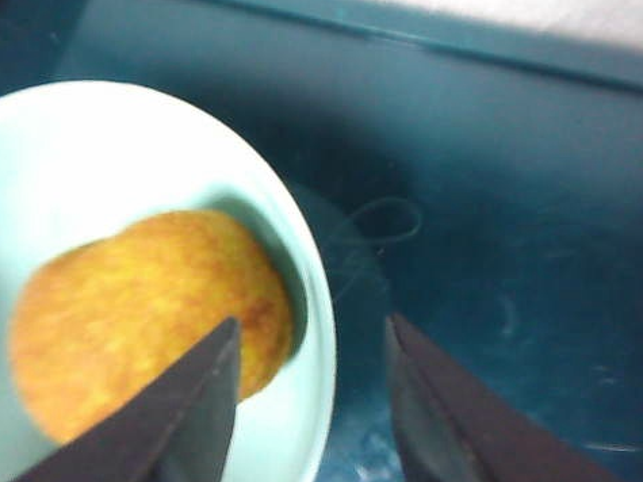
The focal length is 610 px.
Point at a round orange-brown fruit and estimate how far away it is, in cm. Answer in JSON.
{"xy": [144, 321], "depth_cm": 13.6}
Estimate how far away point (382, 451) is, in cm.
16.8
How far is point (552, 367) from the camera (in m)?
0.163
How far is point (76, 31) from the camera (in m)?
0.212
